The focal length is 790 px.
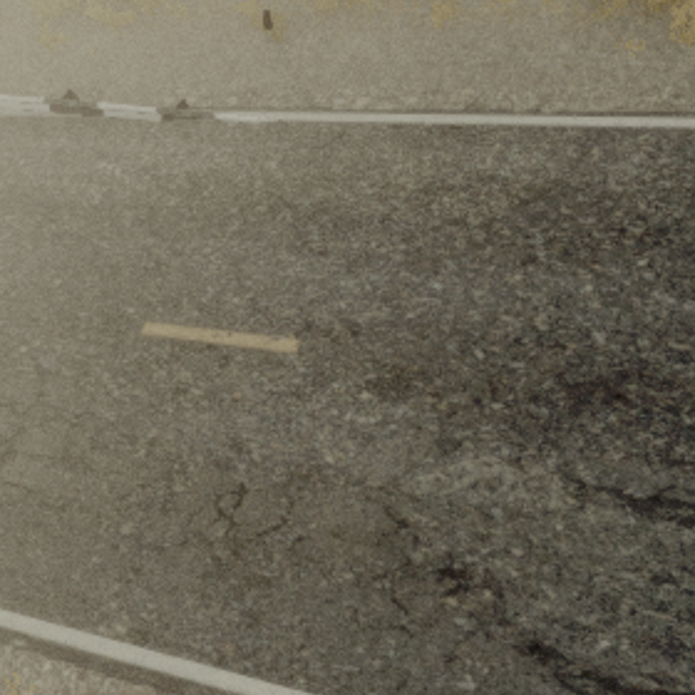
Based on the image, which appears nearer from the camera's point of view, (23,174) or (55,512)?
(55,512)

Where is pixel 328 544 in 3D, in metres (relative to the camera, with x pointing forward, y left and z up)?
(8.73, 0.17, -2.04)

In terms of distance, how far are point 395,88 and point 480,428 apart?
547 cm

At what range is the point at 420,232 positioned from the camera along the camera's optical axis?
9.93 metres

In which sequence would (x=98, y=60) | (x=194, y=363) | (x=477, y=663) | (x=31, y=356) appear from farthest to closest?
(x=98, y=60) > (x=31, y=356) > (x=194, y=363) > (x=477, y=663)

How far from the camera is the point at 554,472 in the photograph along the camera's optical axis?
825cm

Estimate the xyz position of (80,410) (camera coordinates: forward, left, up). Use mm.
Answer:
(10354, 3331, -734)

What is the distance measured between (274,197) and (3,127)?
5.55 metres

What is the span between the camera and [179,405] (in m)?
9.94

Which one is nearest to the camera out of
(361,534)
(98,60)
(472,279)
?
(361,534)

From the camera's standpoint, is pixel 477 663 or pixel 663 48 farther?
pixel 663 48

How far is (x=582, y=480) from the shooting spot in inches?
320

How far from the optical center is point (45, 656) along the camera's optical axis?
30.9 feet

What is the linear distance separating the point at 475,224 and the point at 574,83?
2.69m

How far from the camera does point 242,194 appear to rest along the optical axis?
11.1 meters

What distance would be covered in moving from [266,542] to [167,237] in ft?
14.9

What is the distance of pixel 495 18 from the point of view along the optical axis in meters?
11.4

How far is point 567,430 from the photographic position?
27.5 feet

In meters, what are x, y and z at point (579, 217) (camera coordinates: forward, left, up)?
(9.35, -2.82, 1.61)

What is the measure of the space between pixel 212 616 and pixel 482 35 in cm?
855

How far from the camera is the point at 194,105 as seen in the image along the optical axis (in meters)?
12.4

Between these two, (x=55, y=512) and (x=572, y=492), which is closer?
(x=572, y=492)

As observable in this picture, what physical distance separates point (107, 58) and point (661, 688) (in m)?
12.4
